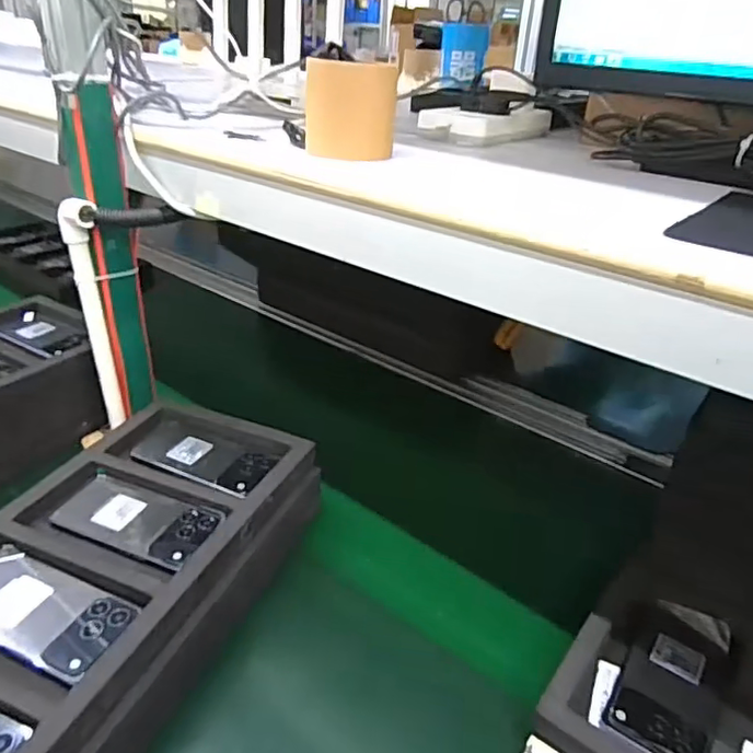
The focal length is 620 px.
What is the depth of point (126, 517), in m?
0.573
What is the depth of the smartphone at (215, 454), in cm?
65.3
